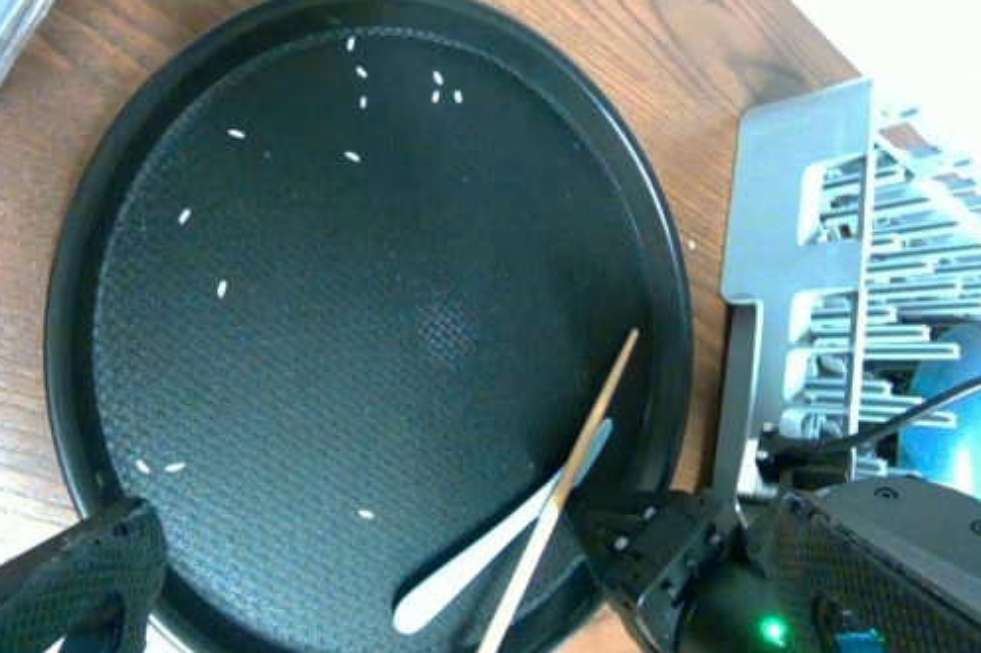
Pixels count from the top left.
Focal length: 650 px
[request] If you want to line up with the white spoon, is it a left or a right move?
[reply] Should be left.
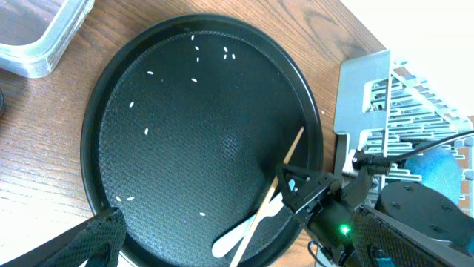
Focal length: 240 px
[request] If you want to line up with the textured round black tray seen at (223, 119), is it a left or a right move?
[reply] Should be left.
